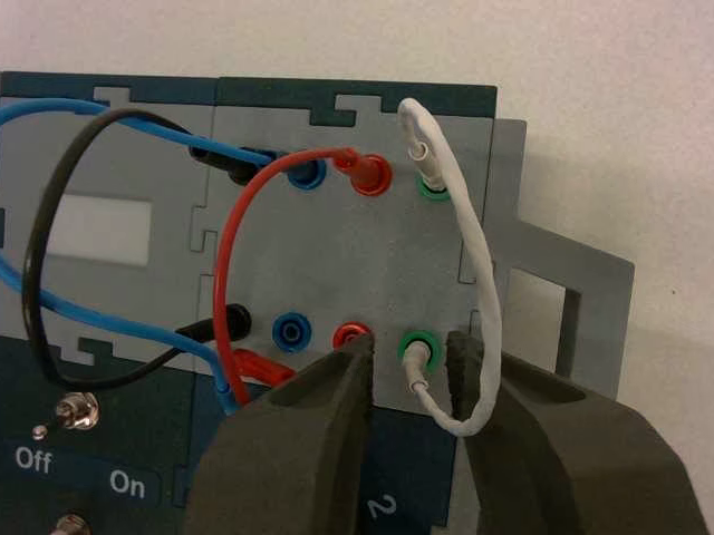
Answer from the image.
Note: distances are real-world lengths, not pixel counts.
distance from pixel 697,35 to pixel 502,54 is roughly 8.7 cm
distance from pixel 599,259 to pixel 705,450 is roughly 14.1 cm
distance from pixel 116,152 to pixel 628,419 is roughly 19.2 cm
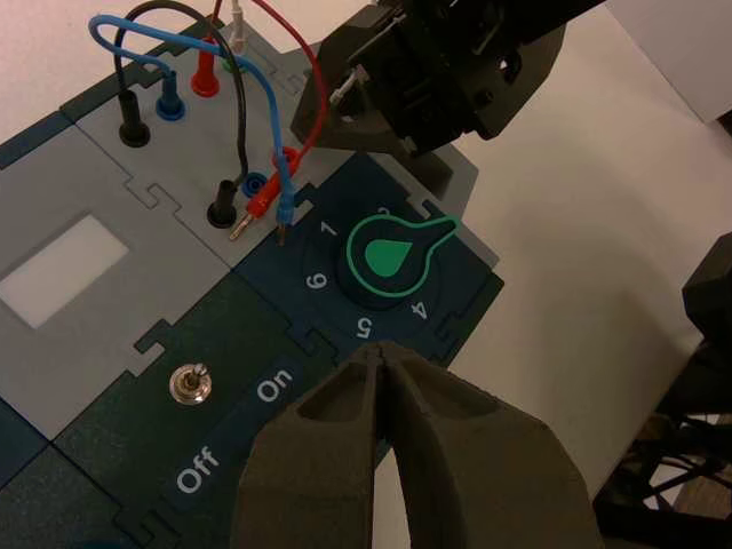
distance from pixel 639,223 to pixel 610,359 is roughly 13.8 cm
distance from pixel 69,264 to pixel 569,356 is roughly 32.9 cm
distance from pixel 727,168 to pixel 359,371 is roughly 56.1 cm
